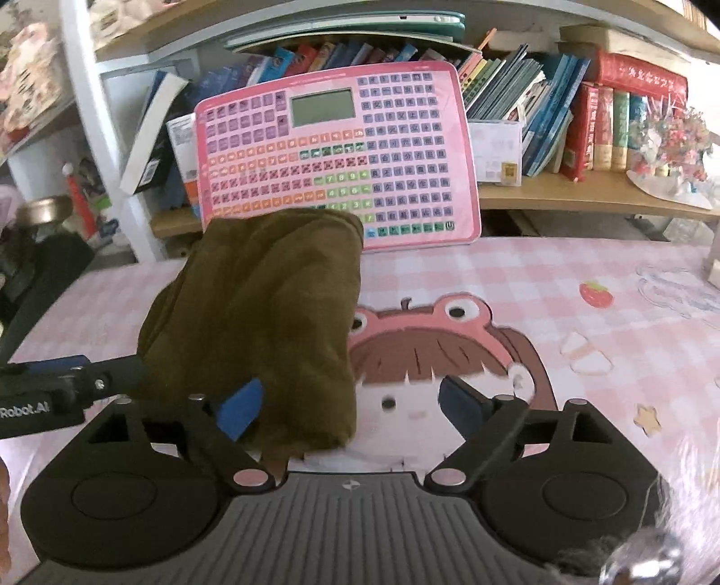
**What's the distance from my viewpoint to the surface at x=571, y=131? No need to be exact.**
That's 338 mm.

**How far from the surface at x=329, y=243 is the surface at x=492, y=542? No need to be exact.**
238 mm or so.

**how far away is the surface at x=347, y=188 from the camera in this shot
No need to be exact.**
Roughly 341 mm.

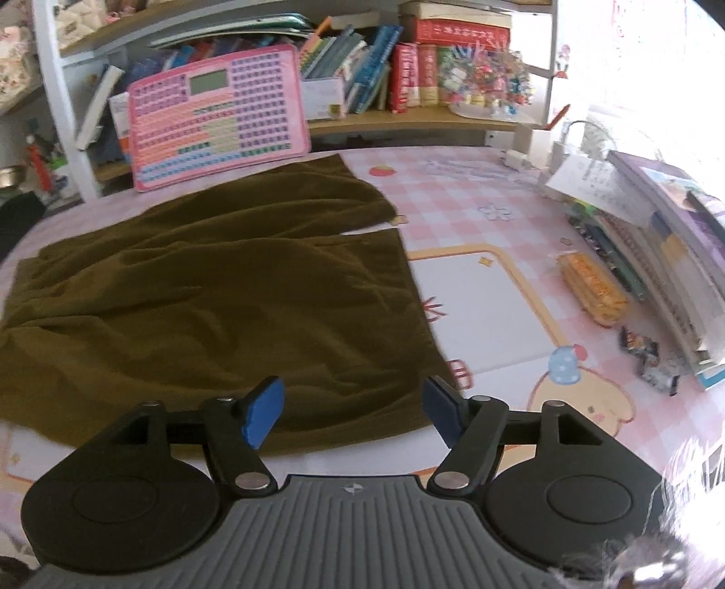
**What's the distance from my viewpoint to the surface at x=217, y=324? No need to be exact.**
That's 254 mm.

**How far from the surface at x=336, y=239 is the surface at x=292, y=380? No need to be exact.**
144 mm or so.

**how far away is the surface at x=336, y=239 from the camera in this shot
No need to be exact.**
Roughly 307 mm.

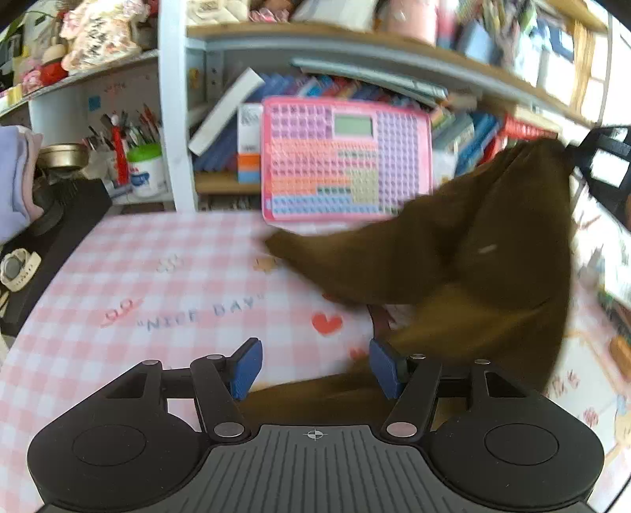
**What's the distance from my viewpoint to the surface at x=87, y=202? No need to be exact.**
That's 423 mm.

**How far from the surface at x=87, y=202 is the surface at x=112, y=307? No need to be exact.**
278 mm or so.

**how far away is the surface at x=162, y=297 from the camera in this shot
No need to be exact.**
Roughly 327 mm.

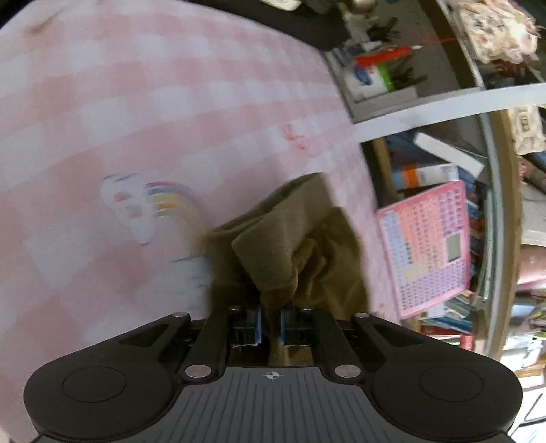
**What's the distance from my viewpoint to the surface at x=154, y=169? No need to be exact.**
That's 133 mm.

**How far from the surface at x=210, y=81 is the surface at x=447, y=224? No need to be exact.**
512 mm or so.

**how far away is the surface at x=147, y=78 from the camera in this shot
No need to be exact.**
Roughly 129 mm.

